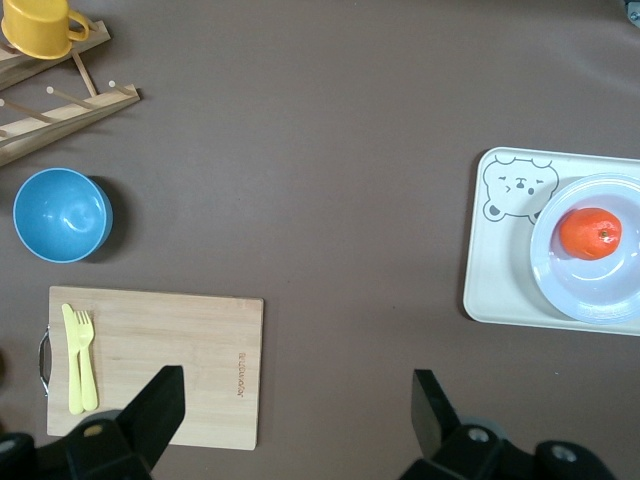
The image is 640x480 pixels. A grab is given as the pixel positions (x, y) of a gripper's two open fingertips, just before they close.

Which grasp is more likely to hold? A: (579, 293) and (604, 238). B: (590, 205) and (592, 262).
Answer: B

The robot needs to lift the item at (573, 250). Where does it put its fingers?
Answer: [[575, 260], [602, 204]]

